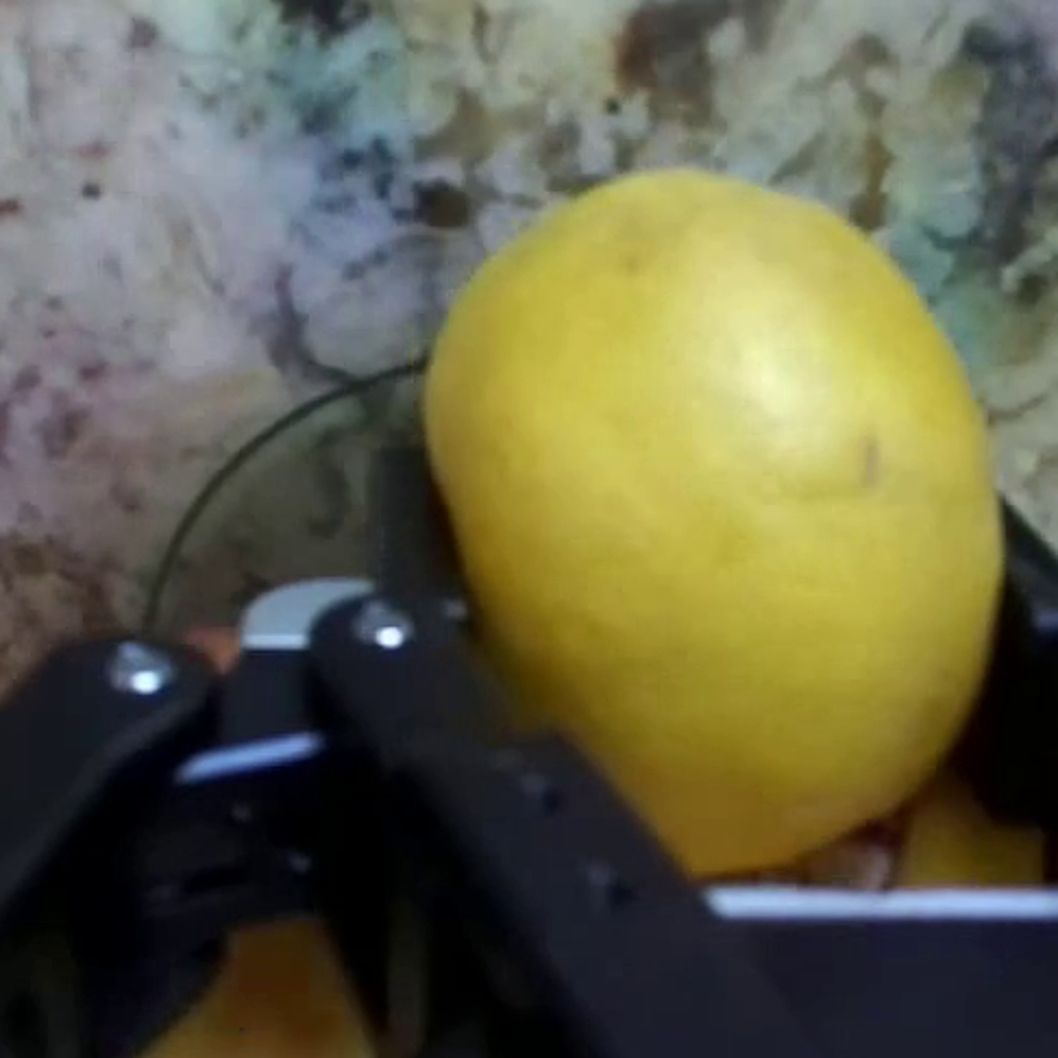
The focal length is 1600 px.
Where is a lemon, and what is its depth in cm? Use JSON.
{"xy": [702, 410], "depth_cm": 13.4}
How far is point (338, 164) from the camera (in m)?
0.186
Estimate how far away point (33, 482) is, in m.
0.202
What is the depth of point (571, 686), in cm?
13.7
